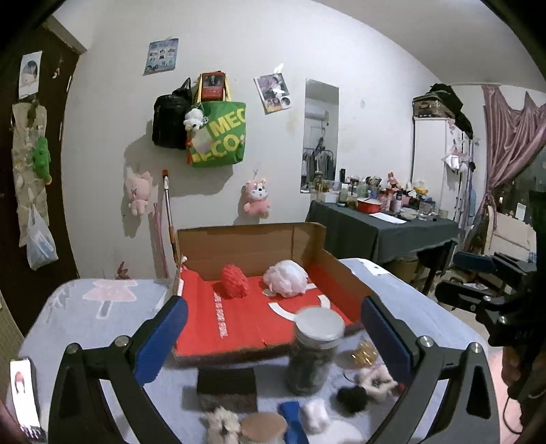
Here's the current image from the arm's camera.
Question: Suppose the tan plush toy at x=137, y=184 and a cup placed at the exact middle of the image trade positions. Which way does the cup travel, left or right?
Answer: Left.

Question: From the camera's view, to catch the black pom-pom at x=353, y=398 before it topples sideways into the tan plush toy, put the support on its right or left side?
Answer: Left.

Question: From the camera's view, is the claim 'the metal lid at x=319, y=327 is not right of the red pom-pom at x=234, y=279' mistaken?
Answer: Yes.

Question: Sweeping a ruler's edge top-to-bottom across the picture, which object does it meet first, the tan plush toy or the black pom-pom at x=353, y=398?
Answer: The tan plush toy.

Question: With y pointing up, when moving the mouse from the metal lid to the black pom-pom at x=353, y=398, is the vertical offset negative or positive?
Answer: Negative.

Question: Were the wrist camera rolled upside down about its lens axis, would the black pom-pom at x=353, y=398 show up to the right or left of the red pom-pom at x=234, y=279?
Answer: Left.

